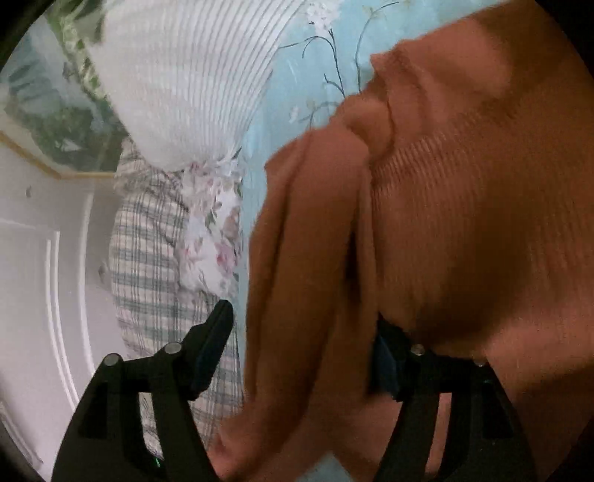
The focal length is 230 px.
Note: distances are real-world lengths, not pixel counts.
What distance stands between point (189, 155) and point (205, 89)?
0.286 metres

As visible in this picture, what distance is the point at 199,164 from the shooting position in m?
0.610

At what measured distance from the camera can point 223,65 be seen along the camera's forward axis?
0.243 meters

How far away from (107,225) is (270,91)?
2.293 m

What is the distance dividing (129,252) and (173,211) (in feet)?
0.670

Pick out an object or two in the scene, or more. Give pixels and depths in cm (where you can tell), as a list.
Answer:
- sweater (463, 222)
- plaid cloth (148, 259): 61.9 cm
- floral cushion (211, 237): 60.2 cm

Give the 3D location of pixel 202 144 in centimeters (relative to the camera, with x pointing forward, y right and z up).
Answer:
(48.3, -22.2, 24.2)

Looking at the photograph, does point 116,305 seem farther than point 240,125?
Yes

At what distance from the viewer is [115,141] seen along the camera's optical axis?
2.495ft

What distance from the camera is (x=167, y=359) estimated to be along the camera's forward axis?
0.062 meters

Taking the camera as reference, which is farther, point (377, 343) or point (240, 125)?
point (240, 125)

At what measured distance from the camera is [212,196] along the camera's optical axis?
59.0 centimetres

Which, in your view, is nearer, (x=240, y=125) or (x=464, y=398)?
(x=464, y=398)

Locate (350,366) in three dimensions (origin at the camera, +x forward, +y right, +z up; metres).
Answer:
(0.085, 0.023, -0.051)

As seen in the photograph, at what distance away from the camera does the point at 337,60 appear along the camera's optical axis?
0.142 meters

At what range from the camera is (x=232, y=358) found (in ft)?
2.024

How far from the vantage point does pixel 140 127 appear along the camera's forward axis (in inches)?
15.06

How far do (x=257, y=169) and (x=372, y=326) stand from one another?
350 mm
